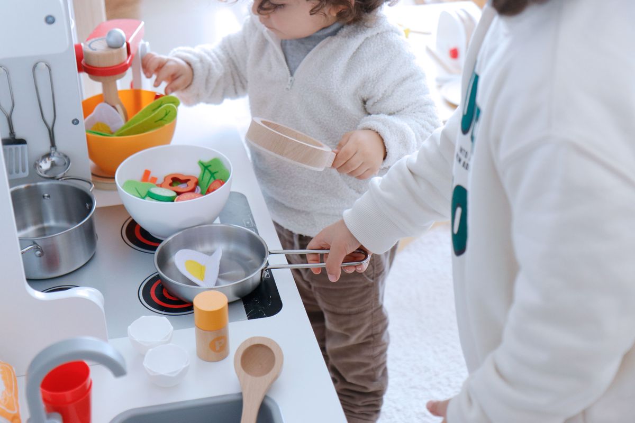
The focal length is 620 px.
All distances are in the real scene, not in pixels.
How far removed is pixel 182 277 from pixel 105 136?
315 mm

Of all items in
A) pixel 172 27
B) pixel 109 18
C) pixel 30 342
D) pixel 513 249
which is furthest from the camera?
pixel 172 27

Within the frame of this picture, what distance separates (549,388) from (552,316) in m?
0.07

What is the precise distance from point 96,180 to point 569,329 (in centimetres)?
82

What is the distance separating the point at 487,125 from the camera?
1.66 feet

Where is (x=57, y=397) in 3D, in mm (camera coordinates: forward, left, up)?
(598, 251, -180)

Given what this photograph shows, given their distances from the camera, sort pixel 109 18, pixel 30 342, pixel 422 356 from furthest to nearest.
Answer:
pixel 109 18
pixel 422 356
pixel 30 342

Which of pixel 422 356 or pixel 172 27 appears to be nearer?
pixel 422 356

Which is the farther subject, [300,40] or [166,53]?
[166,53]

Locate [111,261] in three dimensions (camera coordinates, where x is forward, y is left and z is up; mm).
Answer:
(875, 291, -71)

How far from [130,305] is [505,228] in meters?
0.50

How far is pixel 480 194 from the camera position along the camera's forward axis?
531 millimetres

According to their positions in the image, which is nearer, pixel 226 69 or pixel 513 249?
pixel 513 249

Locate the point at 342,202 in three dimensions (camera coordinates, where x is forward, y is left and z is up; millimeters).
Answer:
(1128, -45, 17)

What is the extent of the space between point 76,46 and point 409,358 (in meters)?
1.14

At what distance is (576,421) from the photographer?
0.55m

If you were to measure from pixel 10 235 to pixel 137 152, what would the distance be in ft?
1.39

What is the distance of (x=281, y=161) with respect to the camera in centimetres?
114

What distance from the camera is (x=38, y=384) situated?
1.64 feet

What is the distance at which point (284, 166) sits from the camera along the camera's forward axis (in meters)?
1.14

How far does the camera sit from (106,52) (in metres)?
1.03

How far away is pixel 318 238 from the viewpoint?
88 centimetres

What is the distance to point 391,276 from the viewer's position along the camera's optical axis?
6.42 feet
